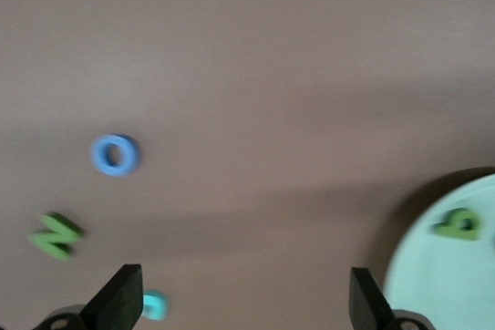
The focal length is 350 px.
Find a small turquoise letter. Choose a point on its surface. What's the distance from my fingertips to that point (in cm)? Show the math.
Where the fingertips would meet: pixel (246, 284), depth ~ 16.4 cm
Small turquoise letter: pixel (154, 304), depth ~ 28.9 cm
Forward = object depth - fingertip depth = 28.9 - 16.4 = 12.5 cm
Right of the fingertips ~ -8.4 cm
Down from the fingertips ~ 6.5 cm
Distance = sqrt(forward**2 + right**2 + down**2) = sqrt(12.5**2 + (-8.4)**2 + 6.5**2) = 16.4 cm
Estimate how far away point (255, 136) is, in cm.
27.0
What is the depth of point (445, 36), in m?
0.255
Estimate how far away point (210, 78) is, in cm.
26.4
